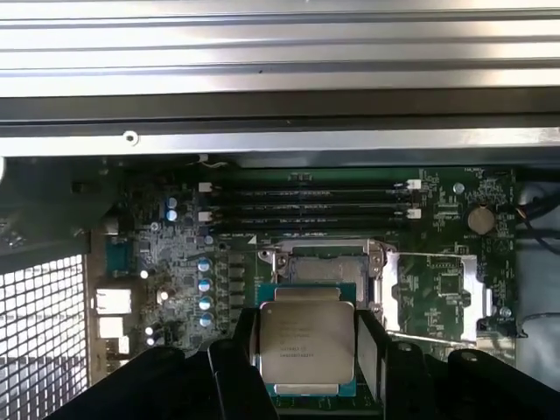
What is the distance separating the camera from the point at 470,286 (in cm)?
22.6

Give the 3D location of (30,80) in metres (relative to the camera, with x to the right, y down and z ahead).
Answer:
(-0.203, -0.108, 0.277)

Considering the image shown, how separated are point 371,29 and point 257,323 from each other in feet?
0.798

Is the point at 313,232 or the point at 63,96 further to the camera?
the point at 313,232

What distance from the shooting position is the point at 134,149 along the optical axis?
0.359ft

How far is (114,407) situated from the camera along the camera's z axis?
80mm

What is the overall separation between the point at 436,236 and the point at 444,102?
174 mm

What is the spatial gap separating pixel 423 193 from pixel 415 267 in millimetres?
55

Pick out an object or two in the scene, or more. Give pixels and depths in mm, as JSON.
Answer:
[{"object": "motherboard", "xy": [176, 262], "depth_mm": 261}, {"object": "open socket", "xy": [326, 268], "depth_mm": 256}]

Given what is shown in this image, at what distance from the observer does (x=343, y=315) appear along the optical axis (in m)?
0.153

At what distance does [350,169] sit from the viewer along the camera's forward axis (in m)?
0.256

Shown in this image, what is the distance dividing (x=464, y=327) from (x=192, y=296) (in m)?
0.192

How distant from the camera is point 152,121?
10.8 centimetres

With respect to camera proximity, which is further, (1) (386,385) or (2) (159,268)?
(2) (159,268)

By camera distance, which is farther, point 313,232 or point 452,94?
point 313,232

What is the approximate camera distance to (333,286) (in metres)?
0.160

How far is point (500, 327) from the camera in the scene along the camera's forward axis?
0.260 meters

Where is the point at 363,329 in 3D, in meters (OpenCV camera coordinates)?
(0.033, 0.047, 0.139)
